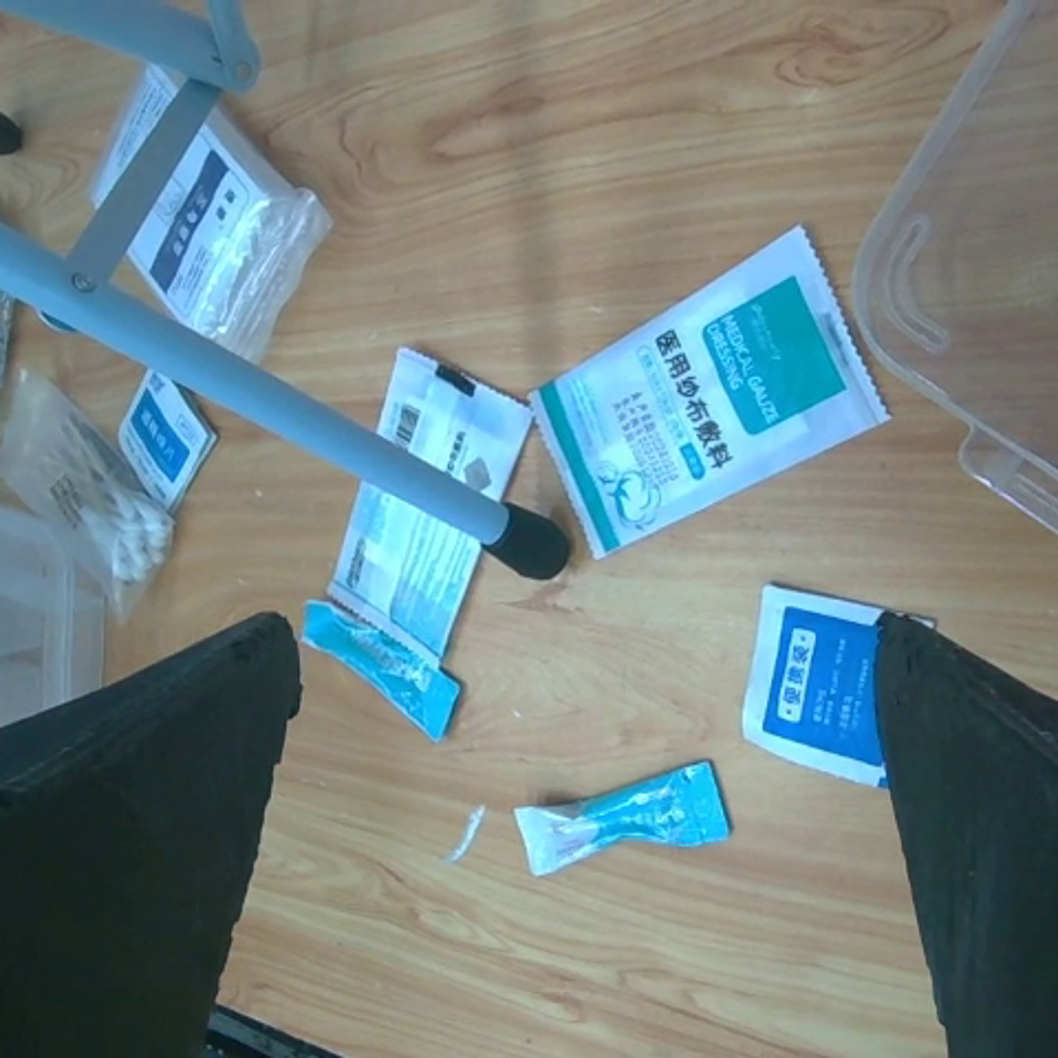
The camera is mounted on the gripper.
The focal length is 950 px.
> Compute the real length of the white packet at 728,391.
4.0 inches
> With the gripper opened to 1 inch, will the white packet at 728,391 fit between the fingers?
no
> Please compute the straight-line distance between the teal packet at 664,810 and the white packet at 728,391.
5.2 inches
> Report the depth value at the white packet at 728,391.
10.9 inches
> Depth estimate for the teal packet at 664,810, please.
11.8 inches
